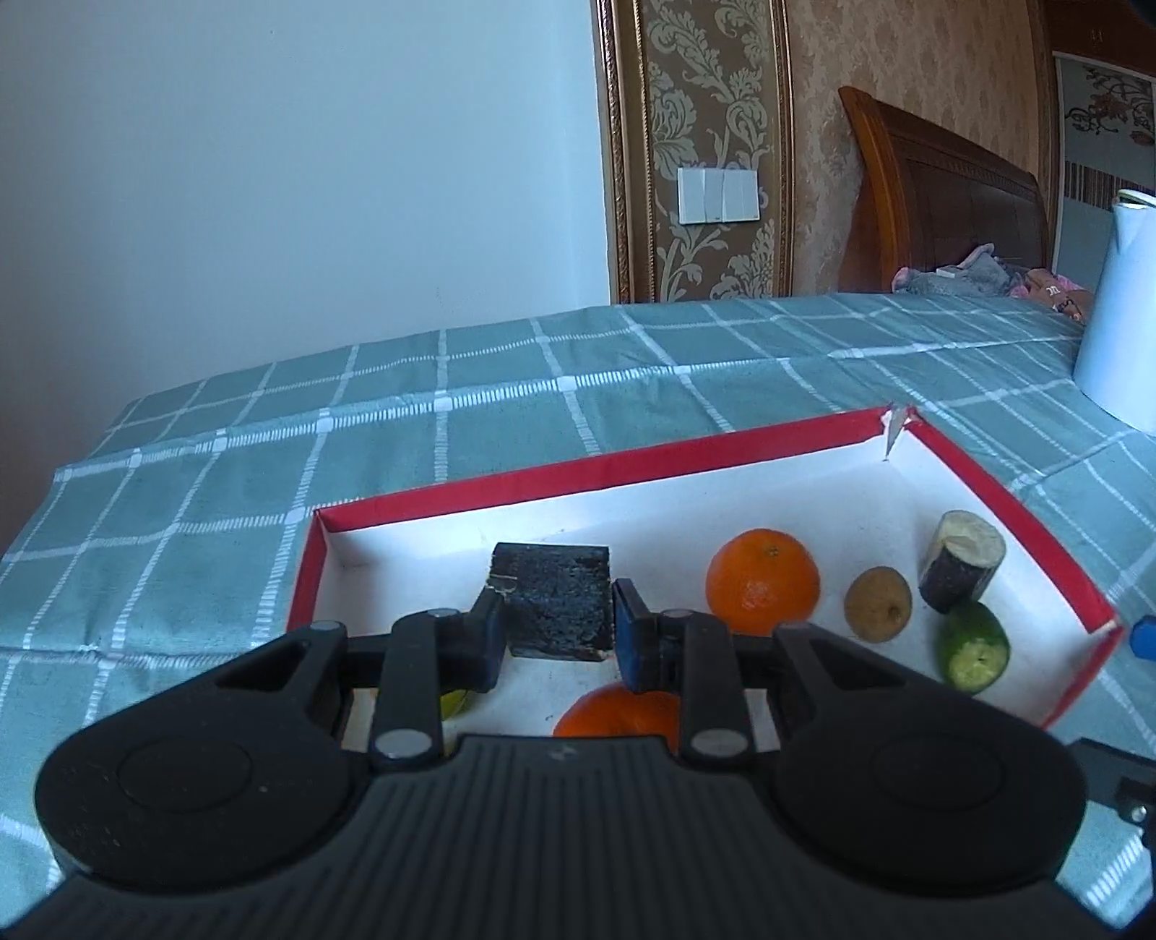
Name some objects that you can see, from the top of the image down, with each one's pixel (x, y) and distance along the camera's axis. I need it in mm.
white wall switch: [714, 178]; 744 mm
white wall switch: [691, 181]; 729 mm
wooden headboard: [930, 194]; 957 mm
white wall switch: [740, 195]; 780 mm
white red-rimmed box: [863, 489]; 261 mm
orange fruit: [759, 580]; 178 mm
brown kiwi: [878, 604]; 173 mm
green cucumber piece: [973, 648]; 142 mm
orange fruit: [612, 710]; 136 mm

